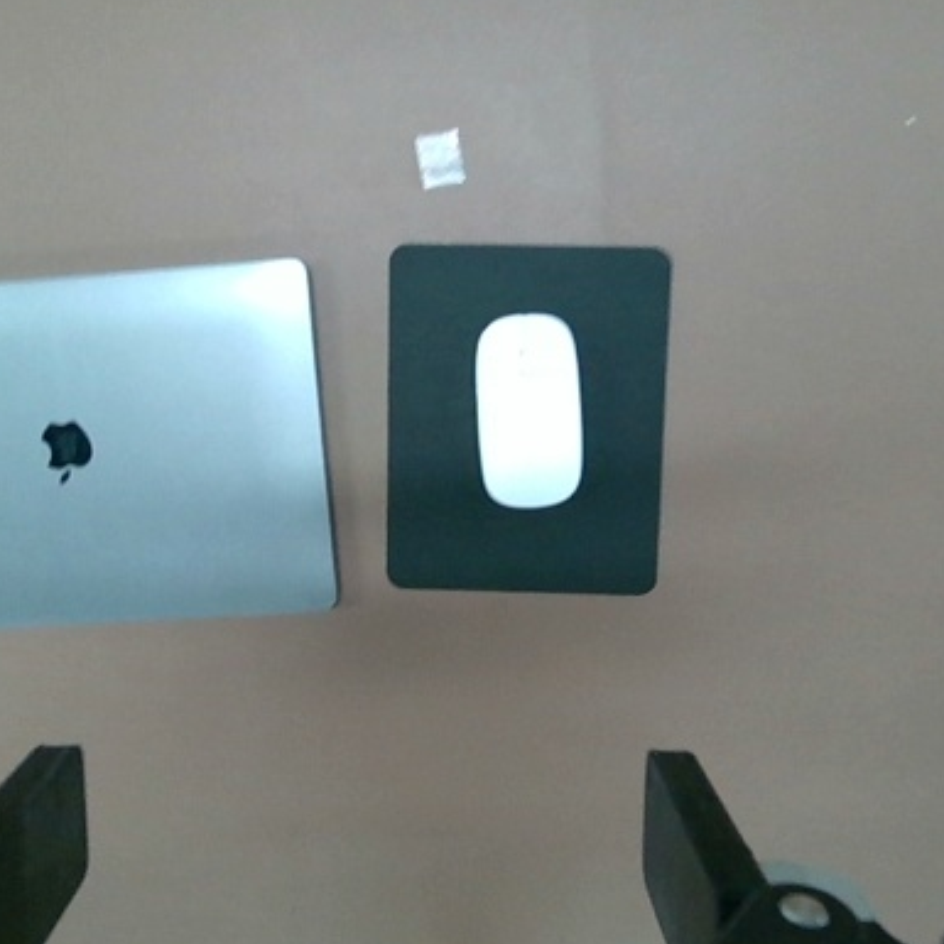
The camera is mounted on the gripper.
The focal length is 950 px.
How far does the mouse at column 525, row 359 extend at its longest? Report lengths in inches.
4.6 inches

